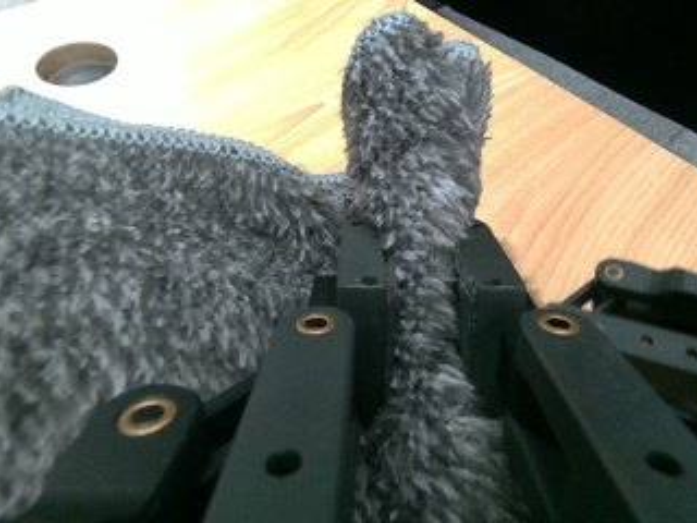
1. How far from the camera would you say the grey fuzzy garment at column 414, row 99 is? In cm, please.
10.8
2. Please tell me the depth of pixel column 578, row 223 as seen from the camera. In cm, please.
26.7
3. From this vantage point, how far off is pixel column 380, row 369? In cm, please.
8.8
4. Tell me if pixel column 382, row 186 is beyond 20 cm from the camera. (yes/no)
No.
